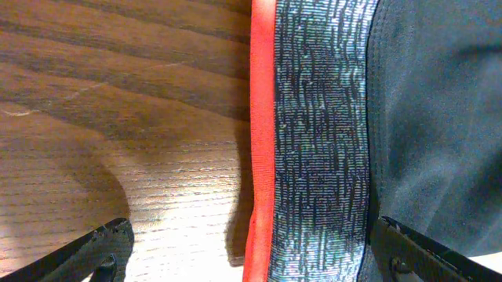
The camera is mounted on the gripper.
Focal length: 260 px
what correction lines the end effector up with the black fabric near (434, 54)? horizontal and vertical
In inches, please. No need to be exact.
4 inches right and 2 inches up
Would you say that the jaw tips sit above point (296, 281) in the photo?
yes
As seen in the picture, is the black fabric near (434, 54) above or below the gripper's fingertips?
above
